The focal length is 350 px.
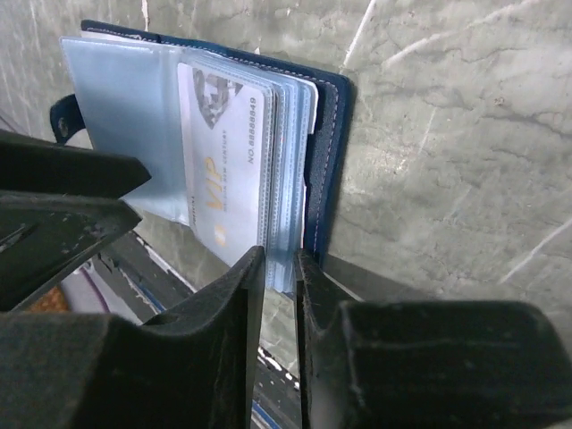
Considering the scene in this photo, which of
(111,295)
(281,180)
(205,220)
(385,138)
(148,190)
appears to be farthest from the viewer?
(111,295)

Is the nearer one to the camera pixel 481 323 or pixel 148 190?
pixel 481 323

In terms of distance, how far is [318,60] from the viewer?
11.6 centimetres

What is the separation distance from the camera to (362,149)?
11.7 cm

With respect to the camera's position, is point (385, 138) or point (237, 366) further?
point (385, 138)

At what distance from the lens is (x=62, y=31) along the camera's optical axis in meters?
0.26

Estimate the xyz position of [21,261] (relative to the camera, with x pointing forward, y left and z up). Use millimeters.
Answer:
(139, 109, -20)

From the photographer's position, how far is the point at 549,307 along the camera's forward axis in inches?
3.69

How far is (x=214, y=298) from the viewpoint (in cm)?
9.0

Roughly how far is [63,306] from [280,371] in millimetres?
478

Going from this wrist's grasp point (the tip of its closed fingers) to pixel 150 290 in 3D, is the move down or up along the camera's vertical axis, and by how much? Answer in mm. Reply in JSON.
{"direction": "down", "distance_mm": 54}

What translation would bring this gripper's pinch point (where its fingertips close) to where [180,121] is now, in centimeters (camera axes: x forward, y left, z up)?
(1.0, 4.8, 5.8)

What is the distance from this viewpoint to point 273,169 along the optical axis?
130mm

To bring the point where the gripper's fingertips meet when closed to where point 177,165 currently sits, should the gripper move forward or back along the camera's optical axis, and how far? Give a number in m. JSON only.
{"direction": "forward", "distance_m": 0.027}

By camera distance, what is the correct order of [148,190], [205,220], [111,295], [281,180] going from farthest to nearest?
[111,295] > [148,190] > [205,220] > [281,180]

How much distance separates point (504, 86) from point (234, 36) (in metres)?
0.10

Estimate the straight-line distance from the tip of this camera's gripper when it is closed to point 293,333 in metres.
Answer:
0.06

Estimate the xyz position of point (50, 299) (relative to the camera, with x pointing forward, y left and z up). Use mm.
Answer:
(527, 368, -133)

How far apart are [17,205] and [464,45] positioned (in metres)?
0.16

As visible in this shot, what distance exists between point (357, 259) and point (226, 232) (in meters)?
0.06

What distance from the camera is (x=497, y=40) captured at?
0.267 feet

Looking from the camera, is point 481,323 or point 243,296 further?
point 243,296

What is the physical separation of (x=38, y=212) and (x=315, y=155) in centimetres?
10.8

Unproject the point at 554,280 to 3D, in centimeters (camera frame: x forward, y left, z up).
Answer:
(9.1, -6.8, -1.8)

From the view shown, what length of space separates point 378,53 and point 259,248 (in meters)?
0.09

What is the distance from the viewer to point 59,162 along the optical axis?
17.1 centimetres

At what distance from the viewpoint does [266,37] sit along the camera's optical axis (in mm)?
128
